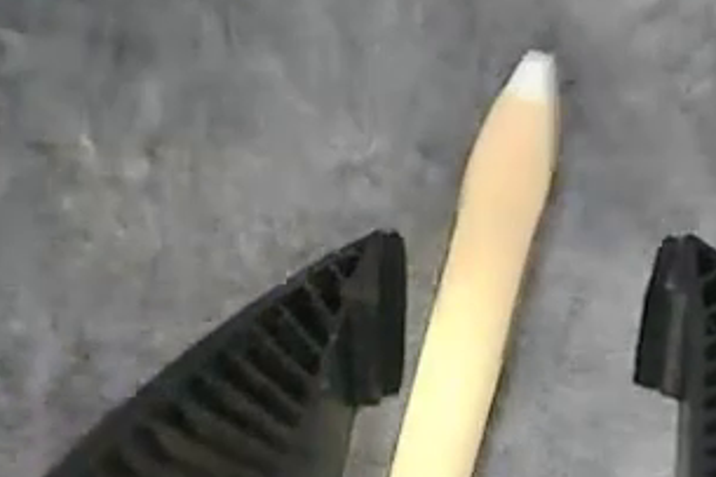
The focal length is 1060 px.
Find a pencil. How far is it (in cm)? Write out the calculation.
Pixel: (496, 215)
Edges: (422, 349), (503, 370)
Apparent span = sqrt((503 - 422)^2 + (370 - 349)^2) = 84 px
Real span ≈ 1.2 cm
Depth = focal length * real span / apparent span = 1060 * 1.2 / 84 = 15.1 cm
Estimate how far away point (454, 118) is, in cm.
15.6
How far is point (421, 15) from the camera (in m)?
0.157
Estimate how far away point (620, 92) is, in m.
0.153
